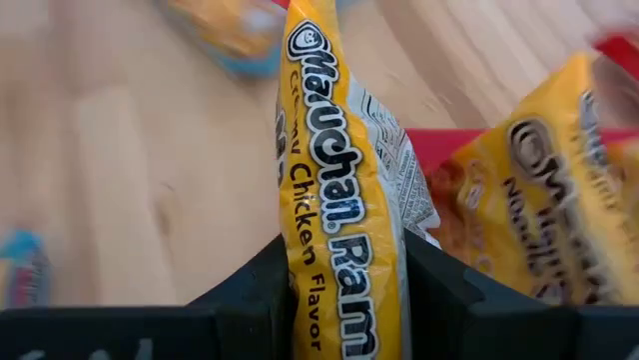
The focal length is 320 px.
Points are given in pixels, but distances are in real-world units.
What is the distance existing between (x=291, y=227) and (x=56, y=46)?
29.7 cm

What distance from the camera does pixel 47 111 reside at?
0.777 ft

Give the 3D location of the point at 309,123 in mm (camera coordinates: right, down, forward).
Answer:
(-2, -14, 79)

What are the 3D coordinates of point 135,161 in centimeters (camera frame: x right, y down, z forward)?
(-12.6, -1.4, 22.1)

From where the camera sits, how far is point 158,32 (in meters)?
0.26

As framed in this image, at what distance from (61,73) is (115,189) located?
0.11 meters

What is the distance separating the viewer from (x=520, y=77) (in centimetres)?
23.1

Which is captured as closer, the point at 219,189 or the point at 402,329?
the point at 402,329

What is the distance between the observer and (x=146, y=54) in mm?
250

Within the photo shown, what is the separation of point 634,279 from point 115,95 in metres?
0.29

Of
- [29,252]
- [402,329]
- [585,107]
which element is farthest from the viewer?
[29,252]

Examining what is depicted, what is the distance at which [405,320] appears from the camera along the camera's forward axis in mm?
71

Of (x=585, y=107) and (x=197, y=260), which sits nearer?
(x=585, y=107)

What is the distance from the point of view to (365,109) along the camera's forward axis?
91 millimetres

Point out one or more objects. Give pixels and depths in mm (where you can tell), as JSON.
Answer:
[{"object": "yellow noodle packet", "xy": [339, 200], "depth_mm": 73}, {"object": "red tray", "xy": [450, 150]}]

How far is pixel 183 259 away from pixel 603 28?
13.45 inches

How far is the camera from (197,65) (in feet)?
0.80

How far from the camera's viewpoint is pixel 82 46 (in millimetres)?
255
